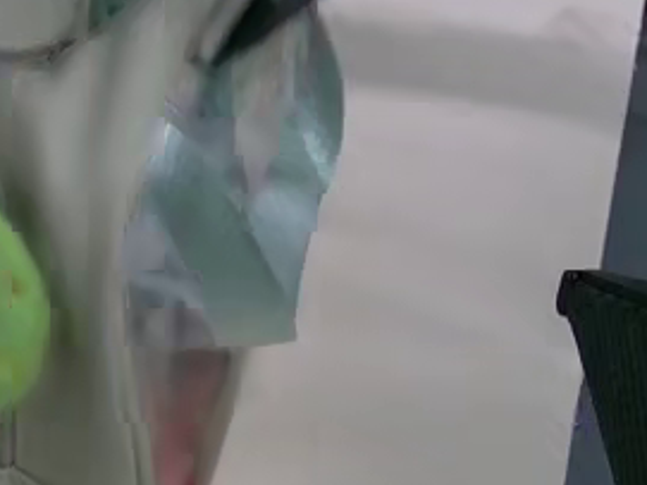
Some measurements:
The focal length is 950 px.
Behind the point at column 352, row 440, at a greater camera distance, sits the point at column 567, row 142, by 6.4 inches.
The point at column 581, row 285 has a depth from the camera of 4.3 inches.
Measured from the camera, the point at column 218, row 266 is 8.7 inches away.
The point at column 235, row 388 appears at a camera distance of 12.9 inches.
Seen from the camera, of the point at column 180, row 285 and the point at column 540, row 118 the further one is the point at column 540, row 118.
